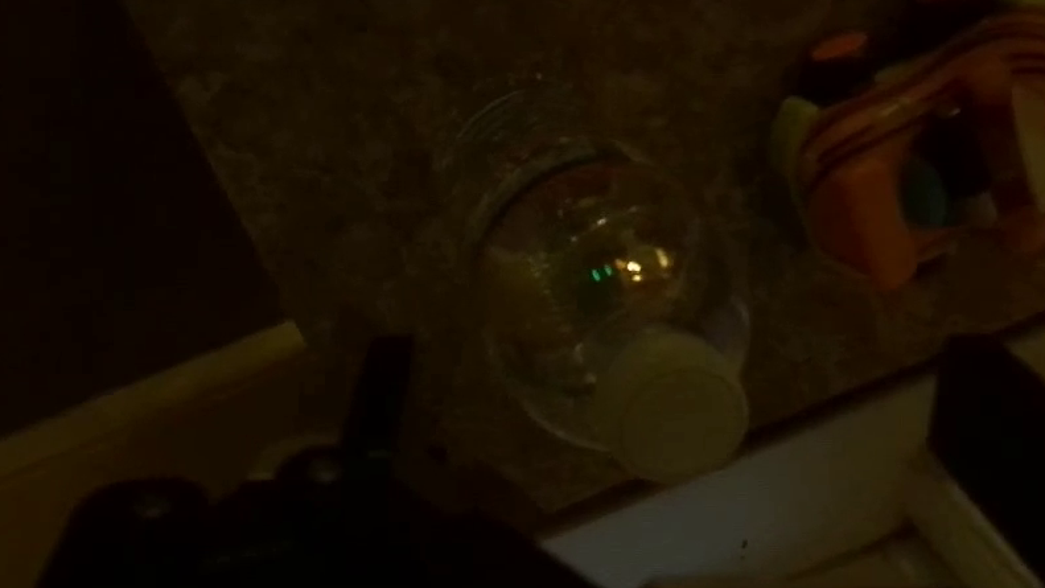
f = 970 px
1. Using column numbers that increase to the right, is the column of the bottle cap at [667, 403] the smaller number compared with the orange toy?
yes
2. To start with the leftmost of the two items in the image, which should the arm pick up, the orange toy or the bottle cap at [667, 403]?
the bottle cap
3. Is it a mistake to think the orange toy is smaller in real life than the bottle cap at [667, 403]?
yes
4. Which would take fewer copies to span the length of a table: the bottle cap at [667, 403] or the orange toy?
the orange toy
